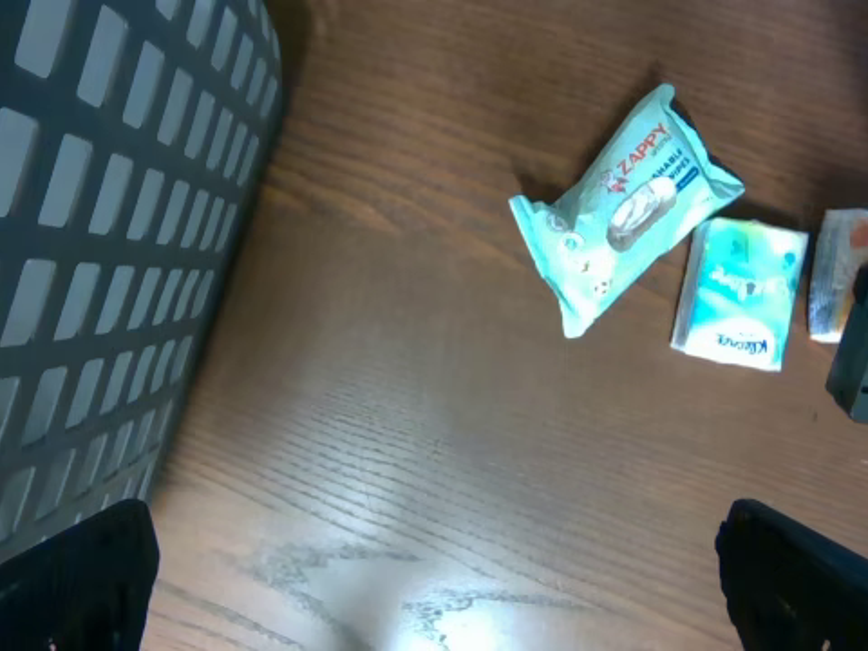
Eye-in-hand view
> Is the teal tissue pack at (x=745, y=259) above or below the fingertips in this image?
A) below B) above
B
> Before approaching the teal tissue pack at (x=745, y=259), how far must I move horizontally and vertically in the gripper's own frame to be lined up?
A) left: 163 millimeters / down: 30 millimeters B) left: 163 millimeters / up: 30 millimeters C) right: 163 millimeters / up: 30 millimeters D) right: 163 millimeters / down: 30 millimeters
D
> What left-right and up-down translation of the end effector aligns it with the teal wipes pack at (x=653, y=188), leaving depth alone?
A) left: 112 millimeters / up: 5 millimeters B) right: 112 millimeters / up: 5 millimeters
B
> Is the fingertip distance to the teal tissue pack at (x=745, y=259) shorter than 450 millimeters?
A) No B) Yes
B
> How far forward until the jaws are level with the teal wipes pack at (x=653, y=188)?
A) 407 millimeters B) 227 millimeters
B
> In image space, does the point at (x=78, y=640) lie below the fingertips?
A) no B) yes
B
